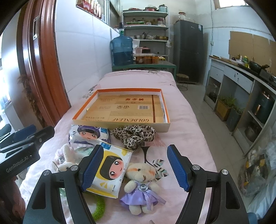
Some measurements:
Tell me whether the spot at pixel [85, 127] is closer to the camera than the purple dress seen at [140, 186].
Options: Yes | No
No
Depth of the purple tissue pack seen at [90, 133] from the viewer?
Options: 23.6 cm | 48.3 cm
23.6 cm
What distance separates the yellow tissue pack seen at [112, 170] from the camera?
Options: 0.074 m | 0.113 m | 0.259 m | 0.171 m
0.171 m
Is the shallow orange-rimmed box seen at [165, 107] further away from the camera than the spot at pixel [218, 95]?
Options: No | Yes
No
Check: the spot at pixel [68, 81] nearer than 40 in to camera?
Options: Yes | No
Yes
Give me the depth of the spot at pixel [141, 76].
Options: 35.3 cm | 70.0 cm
70.0 cm
